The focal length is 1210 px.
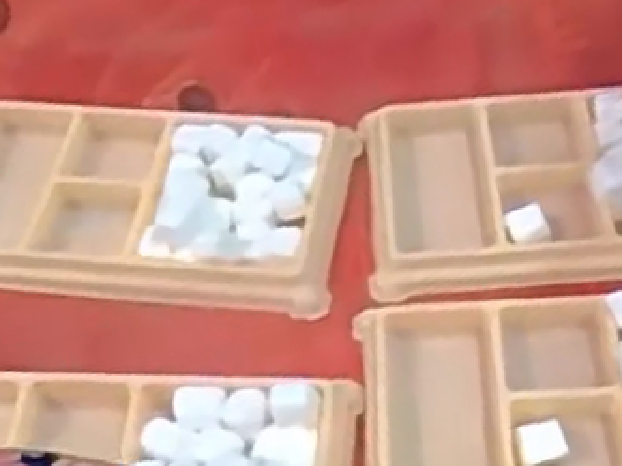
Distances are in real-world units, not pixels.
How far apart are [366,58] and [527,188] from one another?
0.106 metres

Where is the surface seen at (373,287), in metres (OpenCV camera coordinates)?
(0.020, 0.017, 0.378)

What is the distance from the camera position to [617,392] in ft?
1.094

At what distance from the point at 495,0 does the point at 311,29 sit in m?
0.072

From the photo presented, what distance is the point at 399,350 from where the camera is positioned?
36.5cm

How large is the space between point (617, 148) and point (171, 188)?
146 millimetres

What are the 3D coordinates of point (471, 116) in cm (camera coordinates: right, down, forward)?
(5.5, -4.0, 41.9)

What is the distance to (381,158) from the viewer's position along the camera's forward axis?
0.417 m

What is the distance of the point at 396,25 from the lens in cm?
47.0

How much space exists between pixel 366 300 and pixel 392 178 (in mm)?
58

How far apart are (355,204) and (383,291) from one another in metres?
0.042

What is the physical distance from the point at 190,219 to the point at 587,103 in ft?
0.462

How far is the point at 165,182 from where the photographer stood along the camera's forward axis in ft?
1.328

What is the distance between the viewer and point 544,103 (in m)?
0.417

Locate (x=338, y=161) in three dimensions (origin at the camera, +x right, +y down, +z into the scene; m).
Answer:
(0.009, -0.024, 0.413)

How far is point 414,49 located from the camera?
0.474m

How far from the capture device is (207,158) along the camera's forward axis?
412 mm

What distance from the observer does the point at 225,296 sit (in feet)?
1.253
